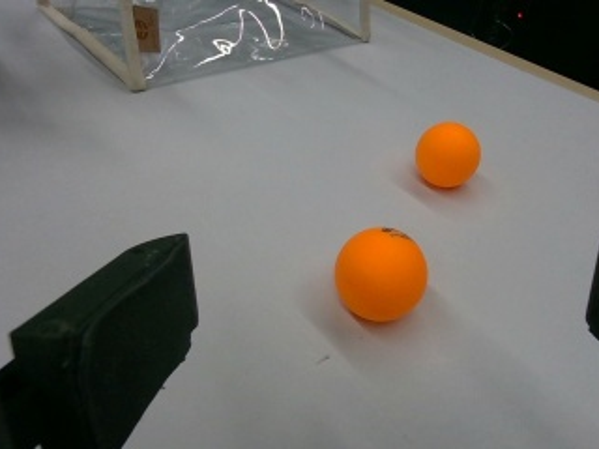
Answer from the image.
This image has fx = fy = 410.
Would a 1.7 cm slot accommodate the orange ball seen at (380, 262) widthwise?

No.

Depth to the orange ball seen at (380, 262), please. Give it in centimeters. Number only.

16.0

